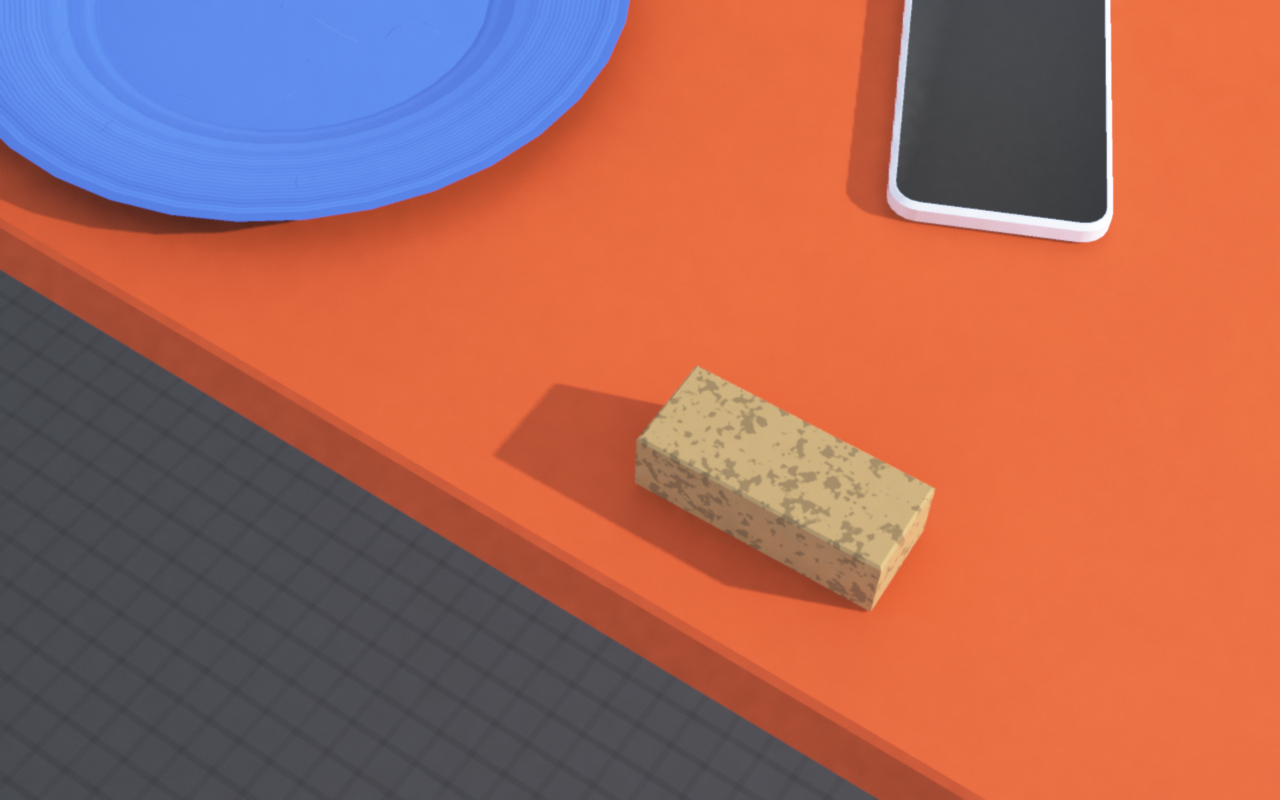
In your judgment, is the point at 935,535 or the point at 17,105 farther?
the point at 17,105

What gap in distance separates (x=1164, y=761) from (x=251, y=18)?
1.233 ft

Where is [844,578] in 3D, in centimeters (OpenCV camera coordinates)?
(5.4, 4.7, 46.4)

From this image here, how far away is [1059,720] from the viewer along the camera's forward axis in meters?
0.45

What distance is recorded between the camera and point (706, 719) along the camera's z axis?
1.46 m

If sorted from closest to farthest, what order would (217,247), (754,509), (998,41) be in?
(754,509)
(217,247)
(998,41)

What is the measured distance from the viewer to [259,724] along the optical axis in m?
1.45

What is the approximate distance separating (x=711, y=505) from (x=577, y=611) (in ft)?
0.17

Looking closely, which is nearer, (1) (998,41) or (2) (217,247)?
(2) (217,247)

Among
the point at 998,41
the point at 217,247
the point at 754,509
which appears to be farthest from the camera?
the point at 998,41

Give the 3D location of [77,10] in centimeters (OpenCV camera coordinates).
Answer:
(-18.9, -13.1, 59.4)

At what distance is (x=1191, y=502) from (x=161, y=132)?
33.2cm

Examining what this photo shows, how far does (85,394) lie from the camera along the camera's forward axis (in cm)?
164.5

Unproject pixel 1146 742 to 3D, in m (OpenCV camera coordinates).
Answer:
(0.129, 0.087, 0.449)

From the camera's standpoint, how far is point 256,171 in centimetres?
54.5

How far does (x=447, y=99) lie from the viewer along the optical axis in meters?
0.57

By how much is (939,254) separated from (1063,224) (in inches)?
1.54

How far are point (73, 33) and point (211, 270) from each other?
0.371ft

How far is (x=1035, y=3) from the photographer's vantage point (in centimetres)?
60.6

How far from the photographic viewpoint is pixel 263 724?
4.753 feet

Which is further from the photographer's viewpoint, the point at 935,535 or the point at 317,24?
the point at 317,24

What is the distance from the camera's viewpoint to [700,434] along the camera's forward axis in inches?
18.72

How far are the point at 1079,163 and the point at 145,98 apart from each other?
301 millimetres
